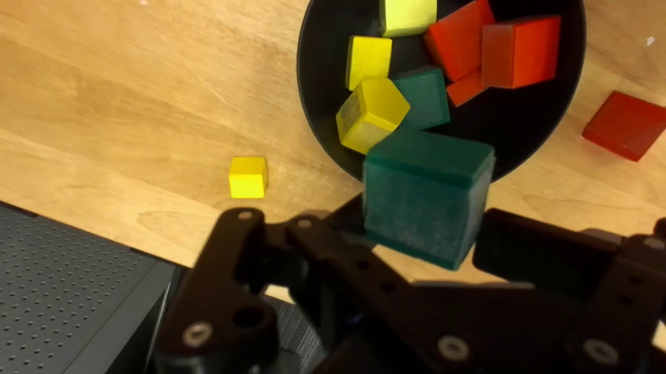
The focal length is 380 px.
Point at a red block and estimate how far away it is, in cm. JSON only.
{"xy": [626, 125], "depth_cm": 28.8}
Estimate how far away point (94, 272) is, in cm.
84.9
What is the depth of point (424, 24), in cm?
26.8
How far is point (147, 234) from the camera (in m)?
0.350
